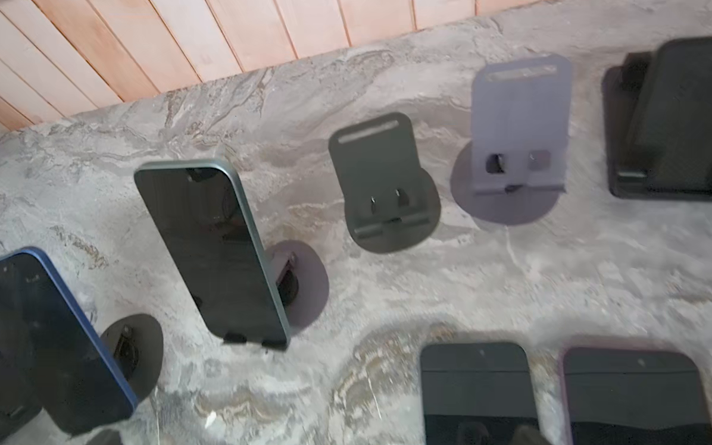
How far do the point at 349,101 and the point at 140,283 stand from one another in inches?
11.15

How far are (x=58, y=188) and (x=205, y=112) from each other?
0.226 m

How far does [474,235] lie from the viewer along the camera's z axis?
1.093ft

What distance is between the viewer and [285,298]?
1.123 feet

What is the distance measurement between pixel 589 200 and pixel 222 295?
0.284 m

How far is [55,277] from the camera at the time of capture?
0.267m

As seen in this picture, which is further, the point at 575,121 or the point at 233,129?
the point at 233,129

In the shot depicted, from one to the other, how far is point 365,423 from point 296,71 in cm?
36.2

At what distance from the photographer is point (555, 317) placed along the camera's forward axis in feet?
0.966

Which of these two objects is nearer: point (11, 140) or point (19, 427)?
point (19, 427)

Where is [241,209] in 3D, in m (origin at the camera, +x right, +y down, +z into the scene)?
(-0.068, -0.007, 0.228)

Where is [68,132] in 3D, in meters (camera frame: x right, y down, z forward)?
(-0.419, -0.121, 0.543)

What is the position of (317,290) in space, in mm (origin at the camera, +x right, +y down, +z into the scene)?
(-36, 55, 345)

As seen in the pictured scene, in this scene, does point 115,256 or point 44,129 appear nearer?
point 115,256

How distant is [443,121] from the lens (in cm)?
38.8

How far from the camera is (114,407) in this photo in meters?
0.300

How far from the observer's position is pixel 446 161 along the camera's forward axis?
36.8cm

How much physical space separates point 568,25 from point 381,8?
0.610 feet

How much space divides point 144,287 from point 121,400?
0.120 metres

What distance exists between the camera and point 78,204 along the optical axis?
472 millimetres

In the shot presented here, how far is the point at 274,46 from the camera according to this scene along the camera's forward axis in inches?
19.40

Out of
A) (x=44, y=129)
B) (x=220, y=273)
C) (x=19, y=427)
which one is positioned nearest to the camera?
(x=220, y=273)

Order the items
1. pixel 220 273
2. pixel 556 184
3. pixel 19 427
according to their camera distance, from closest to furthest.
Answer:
1. pixel 220 273
2. pixel 556 184
3. pixel 19 427
